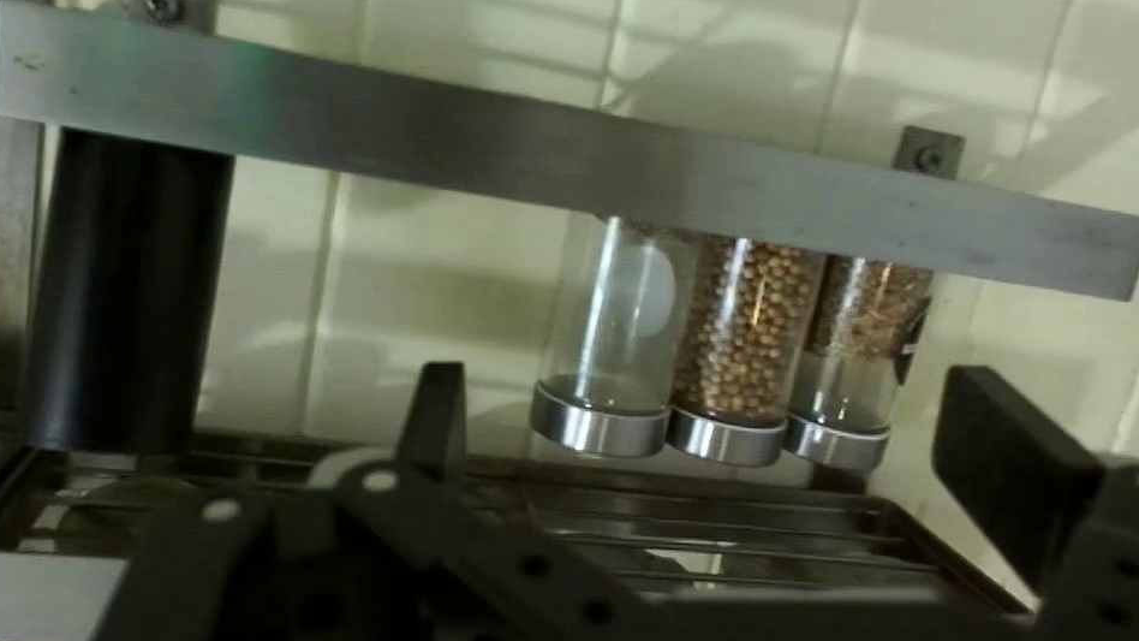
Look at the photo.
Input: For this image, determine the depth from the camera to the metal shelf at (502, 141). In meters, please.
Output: The z-distance from the camera to the metal shelf at (502, 141) is 0.211 m.
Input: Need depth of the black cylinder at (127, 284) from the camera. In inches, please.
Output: Along the camera's viewing axis, the black cylinder at (127, 284) is 8.0 in out.
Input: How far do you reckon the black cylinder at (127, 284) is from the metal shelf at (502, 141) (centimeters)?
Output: The distance of the black cylinder at (127, 284) from the metal shelf at (502, 141) is about 9.3 cm.
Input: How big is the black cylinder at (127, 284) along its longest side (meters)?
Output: In the real world, the longest dimension of the black cylinder at (127, 284) is about 0.071 m.
